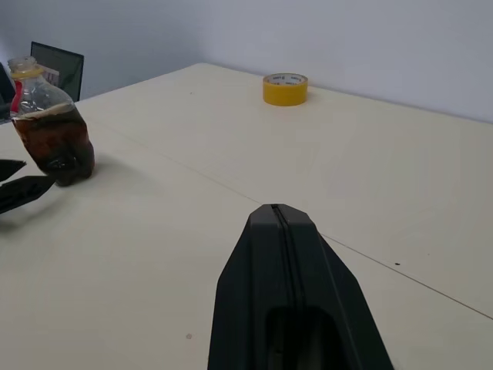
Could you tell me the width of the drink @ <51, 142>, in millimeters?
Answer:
66
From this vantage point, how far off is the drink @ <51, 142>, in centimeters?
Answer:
34.7
